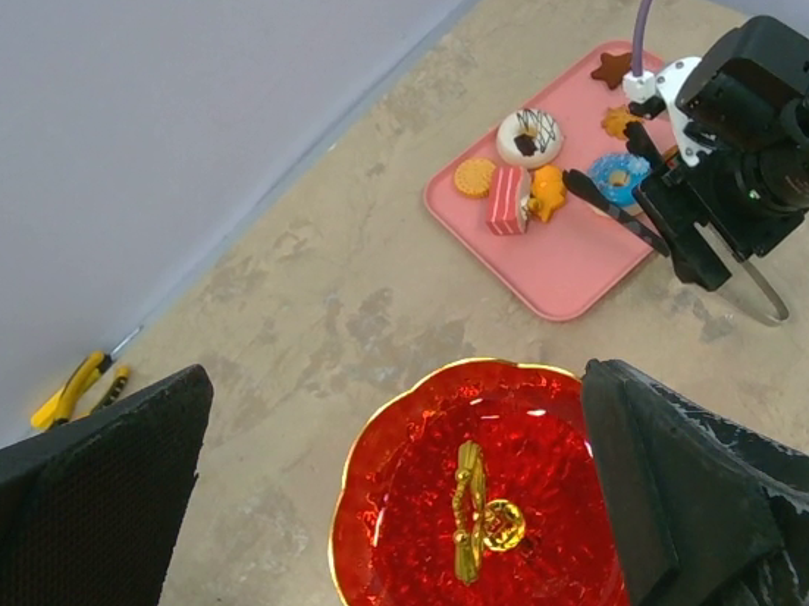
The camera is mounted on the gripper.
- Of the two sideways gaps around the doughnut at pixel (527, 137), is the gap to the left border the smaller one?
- No
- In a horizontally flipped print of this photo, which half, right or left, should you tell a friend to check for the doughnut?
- Left
